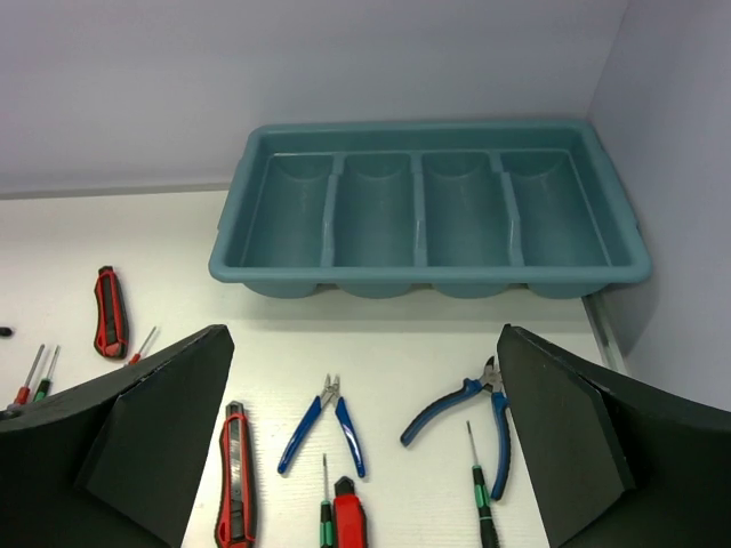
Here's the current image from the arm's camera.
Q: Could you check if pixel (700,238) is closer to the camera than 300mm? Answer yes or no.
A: no
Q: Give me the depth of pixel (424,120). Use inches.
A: about 27.0in
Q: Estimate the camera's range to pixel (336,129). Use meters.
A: about 0.677m
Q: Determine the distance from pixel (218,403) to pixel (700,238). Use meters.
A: about 0.486m
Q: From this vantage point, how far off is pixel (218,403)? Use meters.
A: about 0.140m
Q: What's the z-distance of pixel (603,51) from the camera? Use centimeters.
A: about 59.5cm
